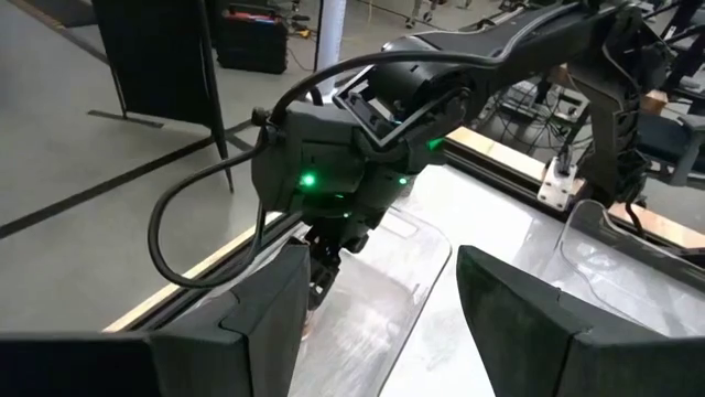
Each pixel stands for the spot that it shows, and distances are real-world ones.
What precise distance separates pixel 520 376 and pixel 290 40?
3992 mm

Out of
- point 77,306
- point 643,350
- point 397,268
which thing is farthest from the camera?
point 77,306

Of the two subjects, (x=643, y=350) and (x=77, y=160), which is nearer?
(x=643, y=350)

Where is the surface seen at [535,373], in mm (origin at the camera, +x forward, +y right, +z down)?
(69, 35, 33)

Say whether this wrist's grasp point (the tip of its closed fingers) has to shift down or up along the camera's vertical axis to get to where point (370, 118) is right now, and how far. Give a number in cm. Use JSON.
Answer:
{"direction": "up", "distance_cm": 7.6}

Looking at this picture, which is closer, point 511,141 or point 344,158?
point 344,158

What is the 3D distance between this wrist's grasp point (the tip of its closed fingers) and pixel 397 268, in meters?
0.406

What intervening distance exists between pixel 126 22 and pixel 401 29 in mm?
3529

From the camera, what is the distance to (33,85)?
7.604ft

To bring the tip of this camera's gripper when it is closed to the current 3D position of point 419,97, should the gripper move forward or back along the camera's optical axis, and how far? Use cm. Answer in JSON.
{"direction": "forward", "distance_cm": 12.6}

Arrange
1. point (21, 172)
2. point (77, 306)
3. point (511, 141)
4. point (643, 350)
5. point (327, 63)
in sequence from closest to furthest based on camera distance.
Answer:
point (643, 350)
point (77, 306)
point (21, 172)
point (511, 141)
point (327, 63)

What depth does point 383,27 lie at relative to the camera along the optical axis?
4383 millimetres

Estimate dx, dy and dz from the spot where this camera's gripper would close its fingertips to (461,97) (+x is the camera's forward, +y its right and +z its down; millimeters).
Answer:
(134, 63, -90)

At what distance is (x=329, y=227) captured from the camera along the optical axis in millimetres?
322

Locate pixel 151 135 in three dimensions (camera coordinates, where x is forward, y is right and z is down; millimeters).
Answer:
(2118, -1216, -398)

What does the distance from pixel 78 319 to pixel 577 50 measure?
1612 millimetres

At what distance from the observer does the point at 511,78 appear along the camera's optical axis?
0.901 ft

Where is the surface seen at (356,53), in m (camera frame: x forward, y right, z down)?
(3.601, 0.016, -1.498)

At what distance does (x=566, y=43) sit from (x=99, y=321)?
156.2 centimetres

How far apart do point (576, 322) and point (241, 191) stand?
1.922 m

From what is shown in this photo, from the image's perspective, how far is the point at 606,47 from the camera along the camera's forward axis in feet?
1.057

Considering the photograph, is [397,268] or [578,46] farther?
[397,268]

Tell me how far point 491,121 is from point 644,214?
1971 mm

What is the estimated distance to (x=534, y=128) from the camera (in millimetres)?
2582

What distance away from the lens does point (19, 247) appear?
143.5 cm

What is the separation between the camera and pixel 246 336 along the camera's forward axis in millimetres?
59

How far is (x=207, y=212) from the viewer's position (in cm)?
172.7
